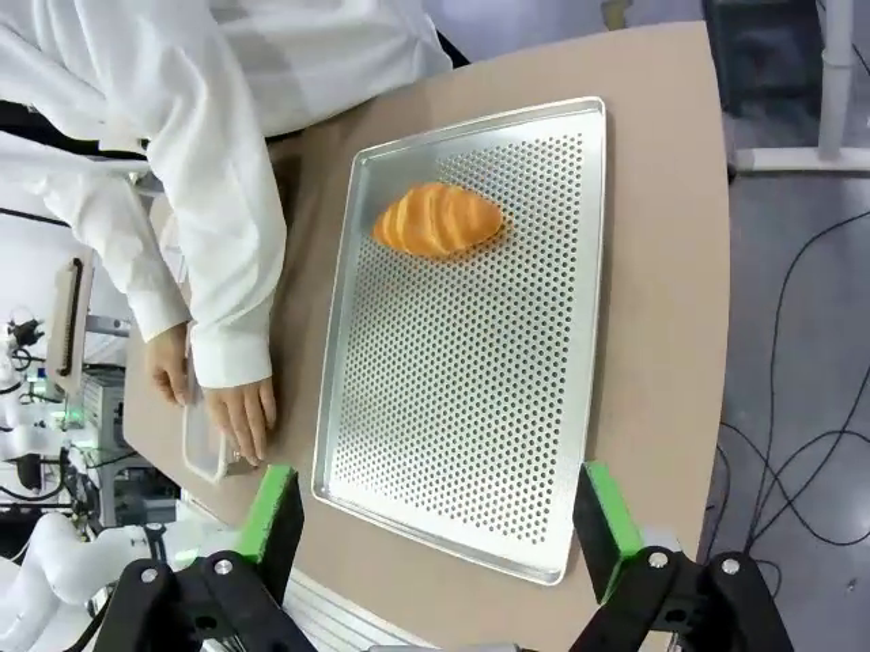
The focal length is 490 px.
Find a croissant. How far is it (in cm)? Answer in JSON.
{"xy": [439, 220], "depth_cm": 42.3}
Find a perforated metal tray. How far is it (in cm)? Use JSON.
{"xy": [457, 393], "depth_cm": 44.0}
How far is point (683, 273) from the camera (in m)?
0.331
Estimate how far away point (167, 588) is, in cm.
7.9
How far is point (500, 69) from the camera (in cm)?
45.2
